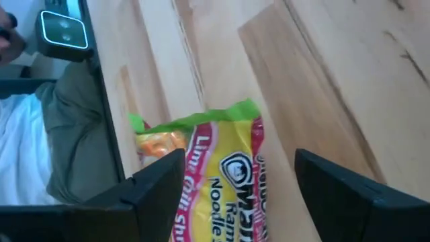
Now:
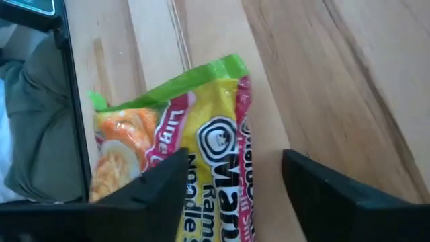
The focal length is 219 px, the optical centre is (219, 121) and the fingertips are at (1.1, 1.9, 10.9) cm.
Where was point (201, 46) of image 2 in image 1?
[211, 73]
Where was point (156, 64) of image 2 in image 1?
[175, 87]
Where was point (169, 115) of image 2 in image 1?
[196, 140]
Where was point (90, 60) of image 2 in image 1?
[118, 83]
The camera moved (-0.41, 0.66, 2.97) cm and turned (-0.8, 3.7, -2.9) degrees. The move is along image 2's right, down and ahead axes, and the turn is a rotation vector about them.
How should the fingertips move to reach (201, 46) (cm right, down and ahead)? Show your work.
In image 1: (211, 73)
Lens distortion: small
With the camera's turn undone = (211, 73) rotated by (0.8, -3.7, 2.9) degrees = (199, 69)
Parallax in y = 69 - 46 = 23 px
Pixels from centre = 69 - 121 = -52 px
Depth = (focal length × move down - pixels from centre × move ahead) / parallax = (219 × 0.66 - (-52) × 2.97) / 23 = (144.54 - (-154.44)) / 23 = 298.98 / 23 = 13.0 cm
Right of the camera = (x - centre x) × depth / focal length = (201 - 219) × 13.0 / 219 = -1.1 cm
Down from the camera = (y - centre y) × depth / focal length = (46 - 121) × 13.0 / 219 = -4.5 cm
Offset = (right, down, depth) - fingertips = (-1.1, -4.5, 13.0) - (1.1, 1.9, 10.9) = (-2.2, -6.4, 2.1) cm
Between the fingers? no
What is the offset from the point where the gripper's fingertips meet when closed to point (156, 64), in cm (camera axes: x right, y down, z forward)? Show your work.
In image 1: (175, 87)
Lens distortion: small
With the camera's turn undone = (175, 87) rotated by (0.8, -3.7, 2.9) degrees = (162, 81)
Parallax in y = 81 - 64 = 17 px
Pixels from centre = 81 - 121 = -40 px
Depth = (focal length × move down - pixels from centre × move ahead) / parallax = (219 × 0.66 - (-40) × 2.97) / 17 = (144.54 - (-118.8)) / 17 = 263.34 / 17 = 15.5 cm
Right of the camera = (x - centre x) × depth / focal length = (156 - 219) × 15.5 / 219 = -4.5 cm
Down from the camera = (y - centre y) × depth / focal length = (64 - 121) × 15.5 / 219 = -4.0 cm
Offset = (right, down, depth) - fingertips = (-4.5, -4.0, 15.5) - (1.1, 1.9, 10.9) = (-5.6, -5.9, 4.6) cm
Between the fingers? no
